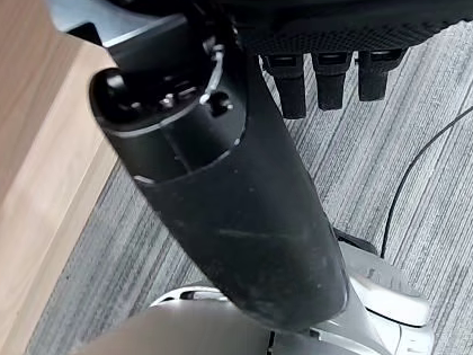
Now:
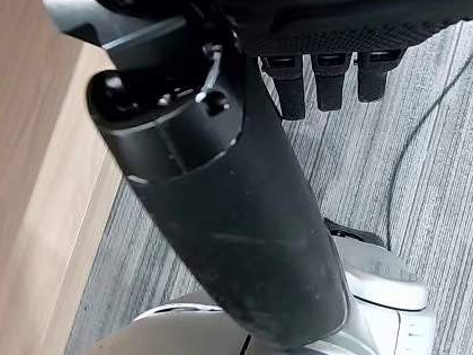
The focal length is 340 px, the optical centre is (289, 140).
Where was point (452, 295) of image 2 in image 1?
[437, 313]
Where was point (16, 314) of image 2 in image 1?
out of view
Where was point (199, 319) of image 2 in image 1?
[222, 326]
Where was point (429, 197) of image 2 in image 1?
[429, 214]
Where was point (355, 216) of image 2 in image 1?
[353, 223]
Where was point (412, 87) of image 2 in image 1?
[429, 102]
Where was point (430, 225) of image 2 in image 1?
[426, 242]
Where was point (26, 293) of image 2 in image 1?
[9, 255]
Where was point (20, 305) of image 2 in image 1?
[2, 266]
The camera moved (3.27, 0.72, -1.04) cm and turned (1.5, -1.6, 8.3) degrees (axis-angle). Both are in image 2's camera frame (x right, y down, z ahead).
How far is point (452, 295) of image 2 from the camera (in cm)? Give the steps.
Same point in image 1: (437, 313)
Lens distortion: small
Corrected for the turn = (437, 313) rotated by (-1.5, 1.6, -8.3) degrees = (475, 302)
Shift in x = 475 - 452 = 23 px
Pixels from centre = 475 - 289 = 186 px
Depth = (focal length × move right - pixels from centre × move ahead) / shift = (340 × 3.27 - 186 × (-1.04)) / 23 = (1111.8 - (-193.44)) / 23 = 1305.24 / 23 = 56.7 cm
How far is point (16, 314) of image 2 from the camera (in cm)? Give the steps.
Same point in image 1: out of view, so can't triangulate
Depth by eye ≈ 56.0 cm
